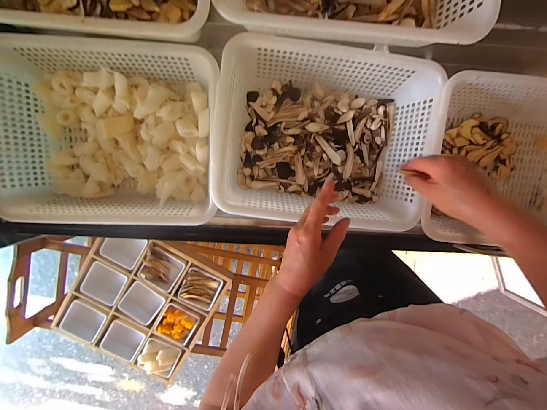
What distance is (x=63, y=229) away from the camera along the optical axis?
0.476 meters

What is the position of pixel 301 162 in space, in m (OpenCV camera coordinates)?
(0.058, -0.088, 0.554)

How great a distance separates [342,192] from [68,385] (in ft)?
5.375

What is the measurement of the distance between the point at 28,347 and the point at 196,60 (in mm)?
1564

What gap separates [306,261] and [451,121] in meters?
0.493

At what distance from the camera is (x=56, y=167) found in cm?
52.9

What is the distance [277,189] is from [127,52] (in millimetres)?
357

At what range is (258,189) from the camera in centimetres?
56.1

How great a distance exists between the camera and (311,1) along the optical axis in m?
0.419

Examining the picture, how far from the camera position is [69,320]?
0.652 metres

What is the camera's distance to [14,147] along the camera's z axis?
0.473 metres

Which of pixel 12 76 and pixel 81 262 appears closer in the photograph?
pixel 12 76

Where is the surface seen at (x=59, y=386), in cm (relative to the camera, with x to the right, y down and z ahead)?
(-104.1, 88.3, 128.9)

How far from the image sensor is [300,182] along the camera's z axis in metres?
0.559

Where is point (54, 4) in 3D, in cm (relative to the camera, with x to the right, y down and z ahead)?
(-32.0, -29.4, 38.7)

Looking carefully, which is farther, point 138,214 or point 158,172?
point 158,172

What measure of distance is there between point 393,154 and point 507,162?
0.260 meters

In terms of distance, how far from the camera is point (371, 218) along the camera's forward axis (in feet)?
1.674

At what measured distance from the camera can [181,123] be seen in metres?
0.510

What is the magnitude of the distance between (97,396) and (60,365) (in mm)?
242
